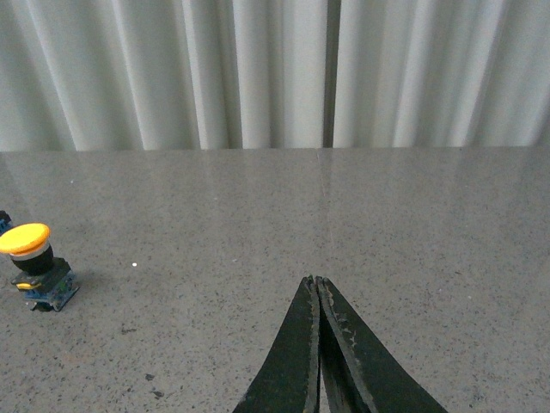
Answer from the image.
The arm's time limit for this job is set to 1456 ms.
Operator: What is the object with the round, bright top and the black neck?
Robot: It looks like a push button mounted on a small dark base.
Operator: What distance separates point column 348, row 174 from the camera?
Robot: Roughly 55.4 cm from the viewpoint.
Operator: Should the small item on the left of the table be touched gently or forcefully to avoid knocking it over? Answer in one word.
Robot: Gently
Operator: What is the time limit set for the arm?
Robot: 1456 ms
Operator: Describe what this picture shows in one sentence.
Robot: A dark gripper points out over a speckled grey surface with a small yellow-topped device on the left and a pale curtain behind.
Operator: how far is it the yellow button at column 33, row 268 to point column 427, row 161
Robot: Just about 57.8 cm.
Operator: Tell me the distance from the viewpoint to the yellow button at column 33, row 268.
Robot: Somewhere near 28.8 cm.
